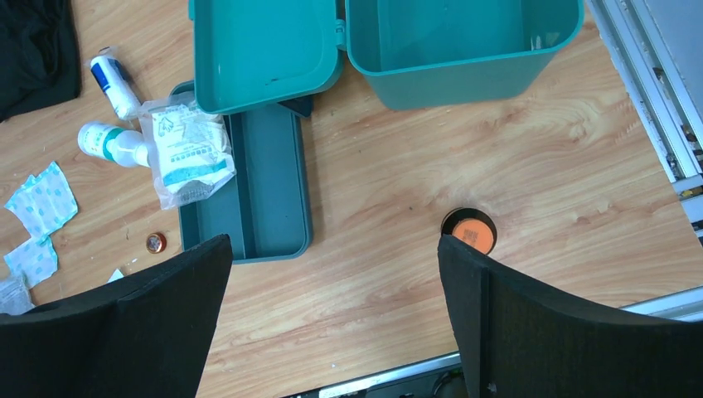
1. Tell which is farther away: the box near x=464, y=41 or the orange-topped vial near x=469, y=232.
box
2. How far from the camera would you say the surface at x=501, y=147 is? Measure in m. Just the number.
0.353
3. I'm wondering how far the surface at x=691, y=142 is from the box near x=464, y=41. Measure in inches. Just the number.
9.2
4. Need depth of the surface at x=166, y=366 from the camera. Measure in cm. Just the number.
9.7
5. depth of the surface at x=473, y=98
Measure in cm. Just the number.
34.3
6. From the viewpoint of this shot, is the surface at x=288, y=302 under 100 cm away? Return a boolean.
true
